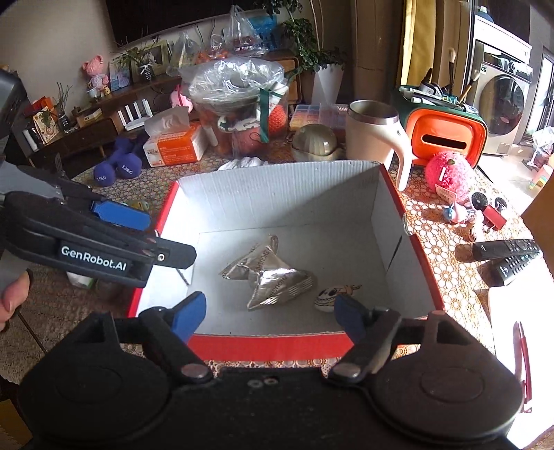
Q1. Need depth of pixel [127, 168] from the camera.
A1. 20.5 inches

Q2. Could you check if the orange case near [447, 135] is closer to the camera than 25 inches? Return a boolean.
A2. true

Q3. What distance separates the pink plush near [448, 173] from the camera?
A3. 13.9 inches

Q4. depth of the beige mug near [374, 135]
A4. 14.2 inches

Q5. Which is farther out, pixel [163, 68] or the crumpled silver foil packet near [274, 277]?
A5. pixel [163, 68]

